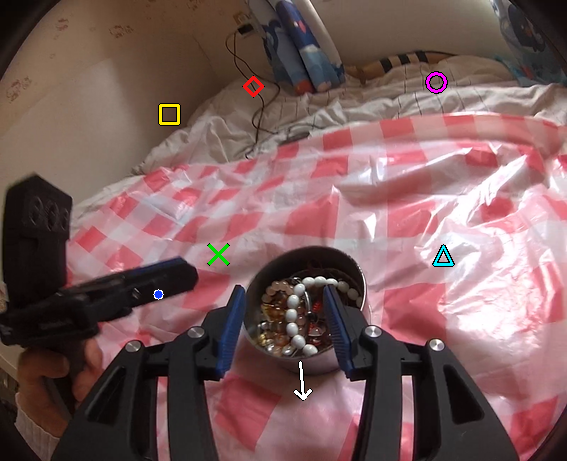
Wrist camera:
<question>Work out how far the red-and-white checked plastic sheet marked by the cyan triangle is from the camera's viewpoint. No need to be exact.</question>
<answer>around 15 cm</answer>
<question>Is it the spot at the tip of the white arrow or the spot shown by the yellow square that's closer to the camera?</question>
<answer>the spot at the tip of the white arrow</answer>
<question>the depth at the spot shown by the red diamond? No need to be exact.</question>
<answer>around 61 cm</answer>
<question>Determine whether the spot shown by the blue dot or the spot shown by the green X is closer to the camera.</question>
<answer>the spot shown by the blue dot</answer>
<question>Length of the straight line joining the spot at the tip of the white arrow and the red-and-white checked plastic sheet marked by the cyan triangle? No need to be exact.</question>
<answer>around 16 cm</answer>
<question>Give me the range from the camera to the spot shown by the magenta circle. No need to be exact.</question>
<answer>around 36 cm</answer>
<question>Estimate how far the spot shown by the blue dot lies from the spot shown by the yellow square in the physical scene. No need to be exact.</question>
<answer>around 90 cm</answer>
